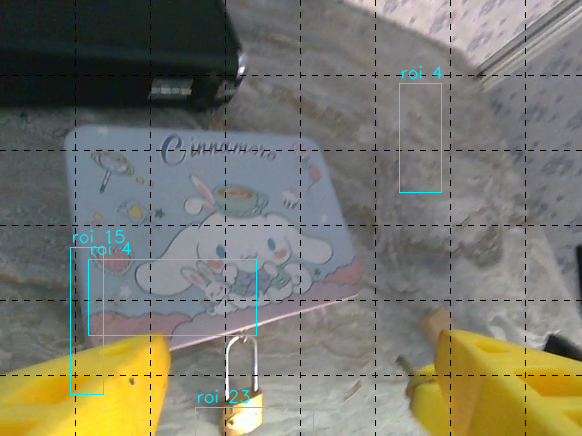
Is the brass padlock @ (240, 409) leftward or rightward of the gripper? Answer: Left
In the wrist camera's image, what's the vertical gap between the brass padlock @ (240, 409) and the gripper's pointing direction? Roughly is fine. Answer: Down 145 mm
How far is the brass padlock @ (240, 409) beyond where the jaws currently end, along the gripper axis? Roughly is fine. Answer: 89 mm
